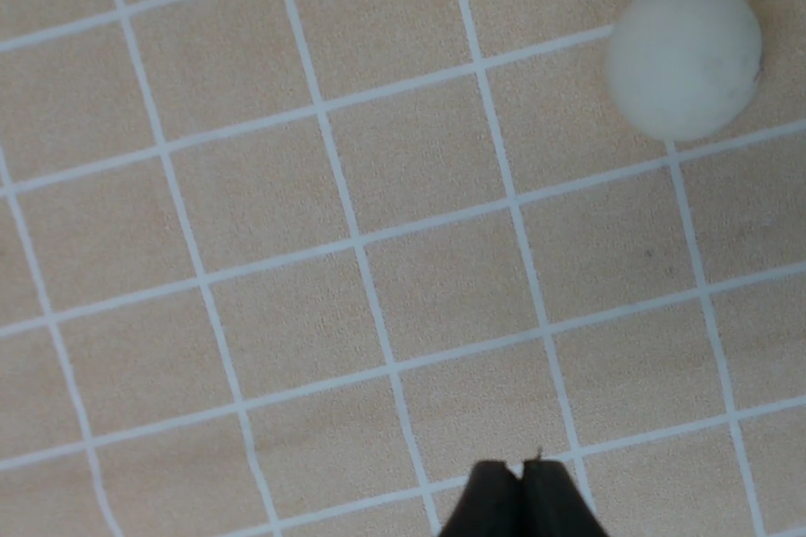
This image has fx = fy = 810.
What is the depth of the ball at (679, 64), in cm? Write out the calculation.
Actual span ≈ 3.7 cm
Edge pixels: (606, 64), (759, 64)
Apparent span = 759 - 606 = 153 px
Distance from the camera = focal length · actual span / apparent span = 810 · 3.7 / 153 = 19.6 cm
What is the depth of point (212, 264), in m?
0.238
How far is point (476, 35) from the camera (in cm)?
22.9
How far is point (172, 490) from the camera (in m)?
0.247
